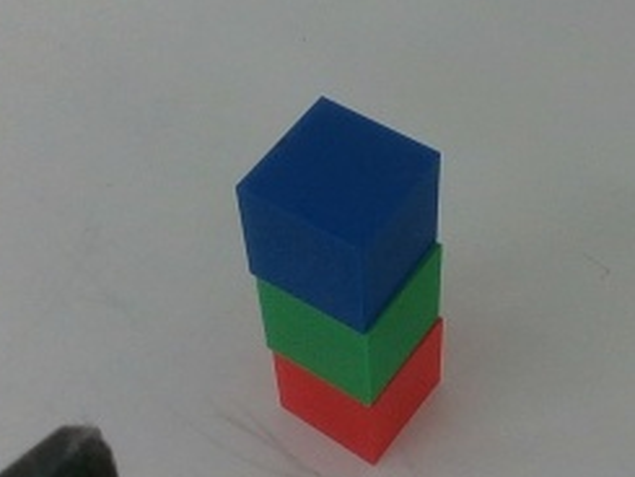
Depth to the surface at (167, 128), please.
60.6 cm.
How far is the surface at (177, 159) from me, looking through this camera?
59.3 cm.
Would you say the surface at (252, 208) or the surface at (263, 76) is farther from the camera?
The surface at (263, 76).
